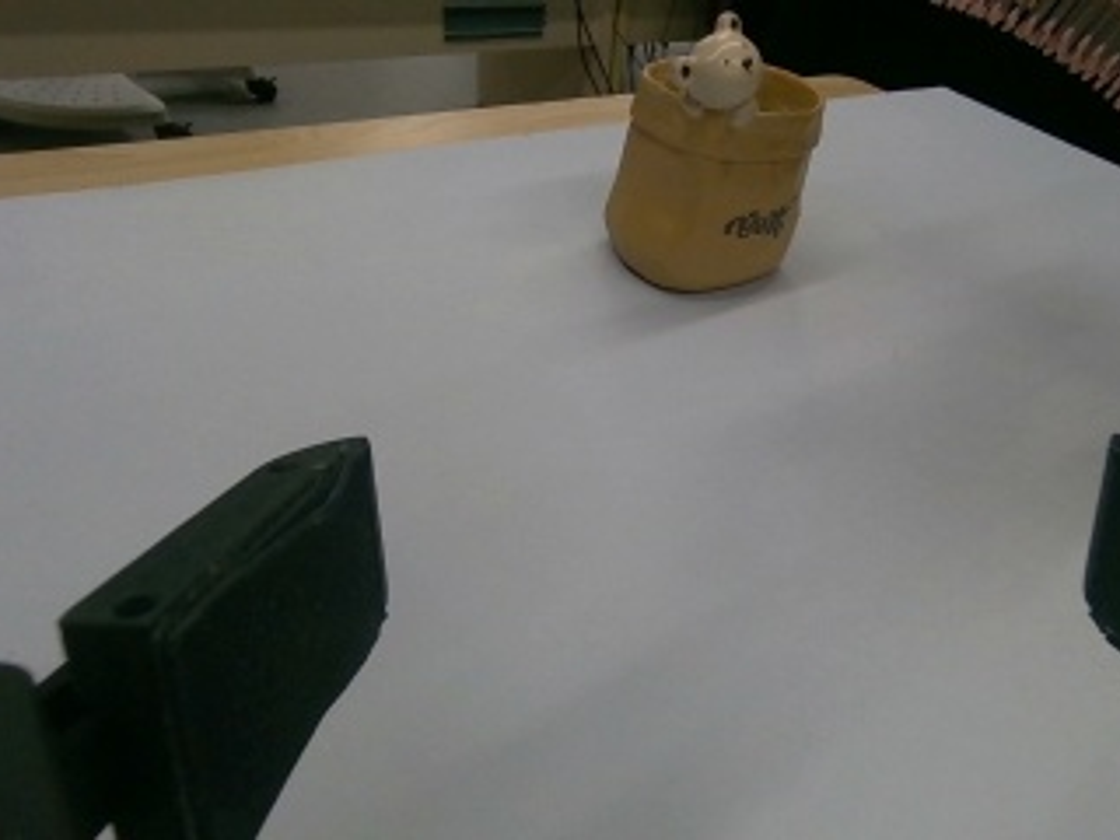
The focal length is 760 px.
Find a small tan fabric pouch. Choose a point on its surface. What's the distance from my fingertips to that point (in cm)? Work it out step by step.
Where the fingertips would meet: pixel (720, 470), depth ≈ 11.4 cm
Small tan fabric pouch: pixel (708, 187), depth ≈ 29.5 cm
Ahead = object depth - fingertip depth = 29.5 - 11.4 = 18.1 cm
Right of the fingertips ≈ 1.1 cm
Down from the fingertips ≈ -9.8 cm
Straight-line distance = √(ahead² + right² + down²) = √(18.1² + 1.1² + (-9.8)²) = 20.6 cm
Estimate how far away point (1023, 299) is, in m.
0.370
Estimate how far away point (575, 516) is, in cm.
22.5
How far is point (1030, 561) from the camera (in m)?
0.237
